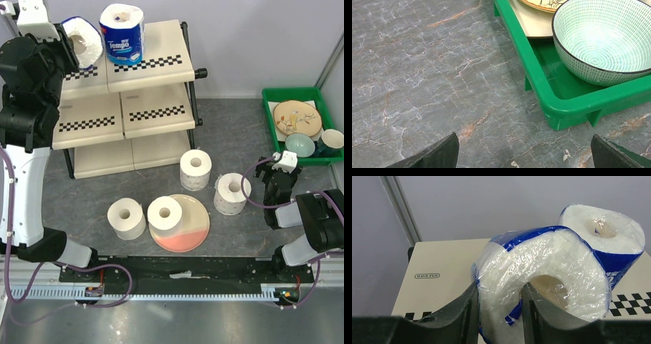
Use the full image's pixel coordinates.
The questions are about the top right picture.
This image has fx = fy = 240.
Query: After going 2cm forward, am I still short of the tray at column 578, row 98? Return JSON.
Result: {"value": true}
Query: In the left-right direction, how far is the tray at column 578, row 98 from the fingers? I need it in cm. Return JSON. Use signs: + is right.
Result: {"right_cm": 4}
